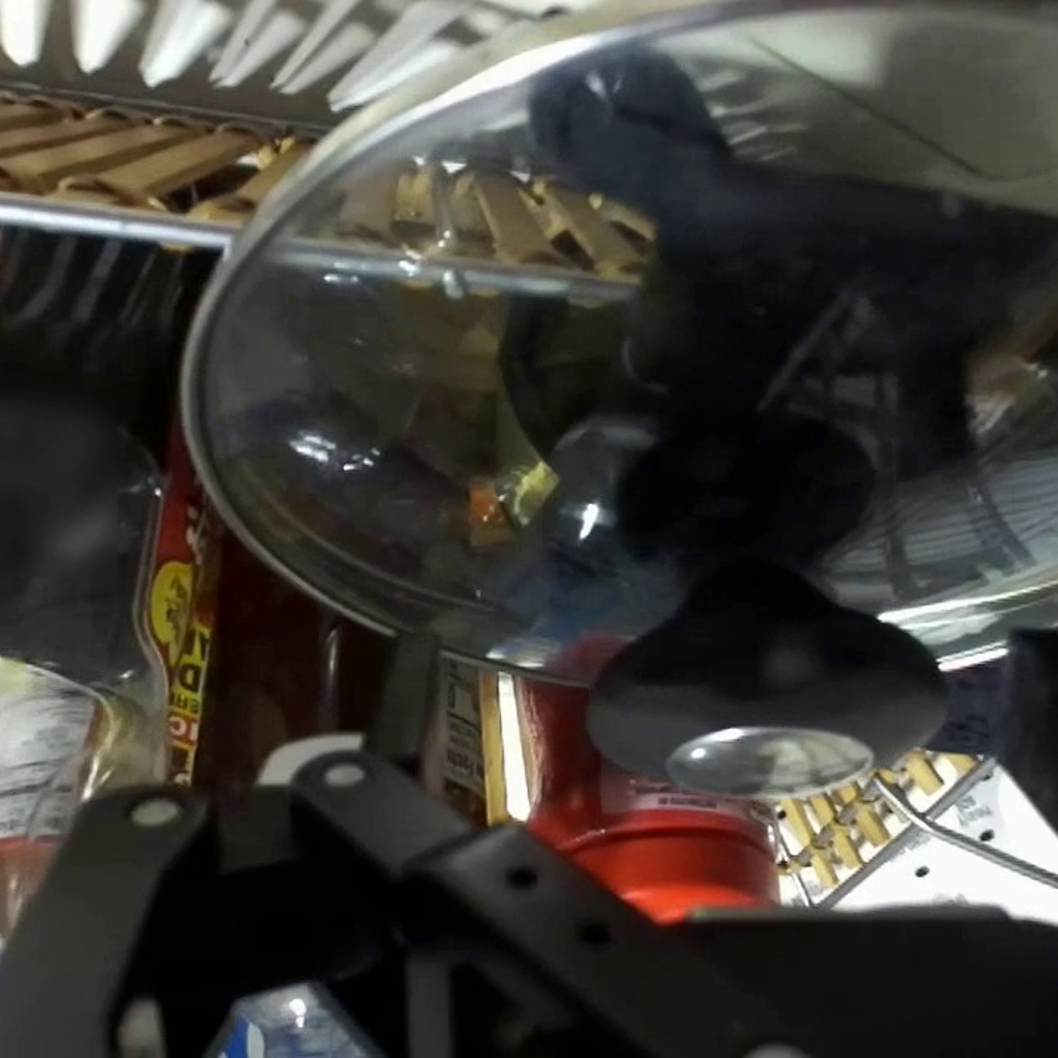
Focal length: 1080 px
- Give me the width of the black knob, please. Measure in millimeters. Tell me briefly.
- Roughly 40 mm.
